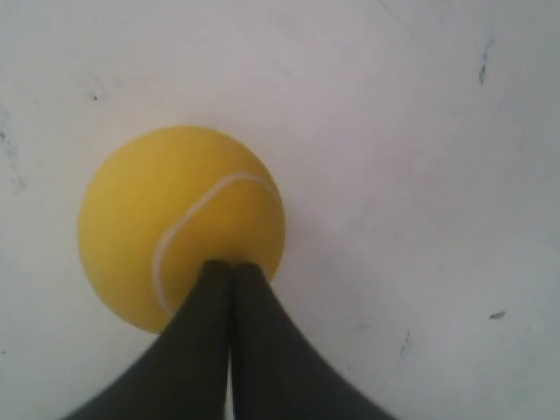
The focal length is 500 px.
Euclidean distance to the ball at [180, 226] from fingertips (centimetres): 2.2
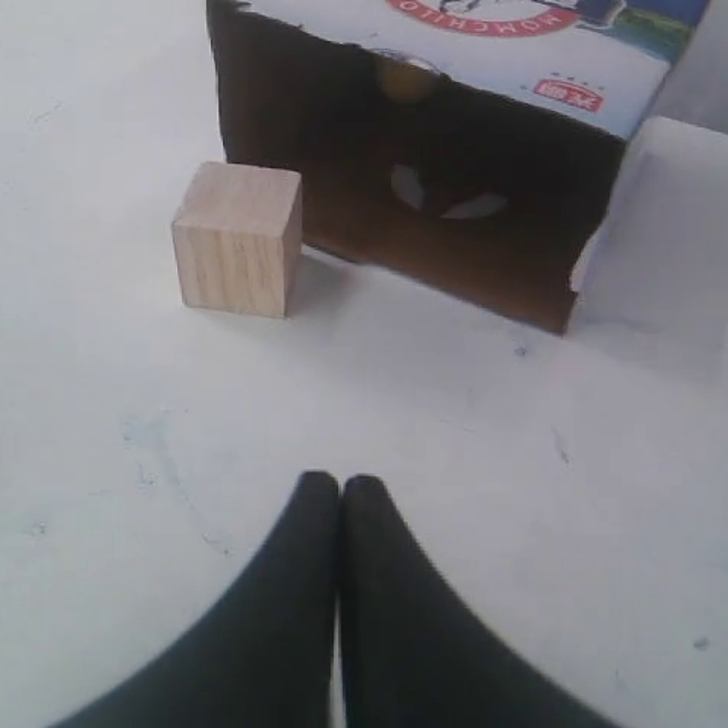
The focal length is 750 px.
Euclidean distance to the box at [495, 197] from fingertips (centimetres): 41.8
